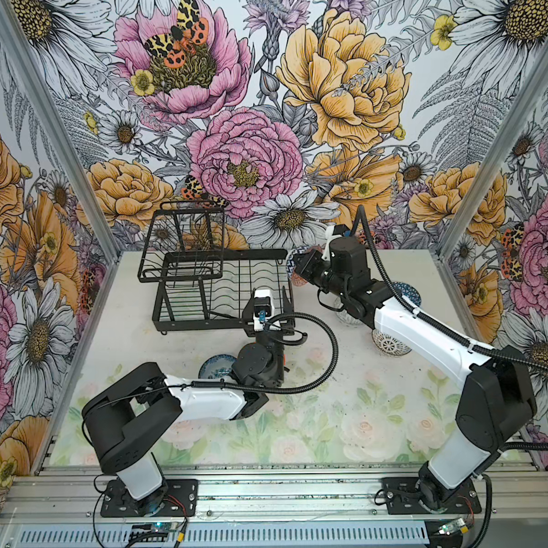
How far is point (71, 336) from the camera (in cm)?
101.6
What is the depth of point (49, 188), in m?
0.91
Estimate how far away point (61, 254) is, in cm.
96.2
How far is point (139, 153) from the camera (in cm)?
98.5
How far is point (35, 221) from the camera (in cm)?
85.0
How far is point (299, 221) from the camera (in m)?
1.18
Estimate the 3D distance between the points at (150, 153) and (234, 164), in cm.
24.0
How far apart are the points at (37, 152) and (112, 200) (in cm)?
26.4
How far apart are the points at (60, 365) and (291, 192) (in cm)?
83.3
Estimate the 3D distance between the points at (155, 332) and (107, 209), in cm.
44.8
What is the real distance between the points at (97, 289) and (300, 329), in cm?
71.0
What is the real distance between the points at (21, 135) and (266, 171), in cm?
61.2
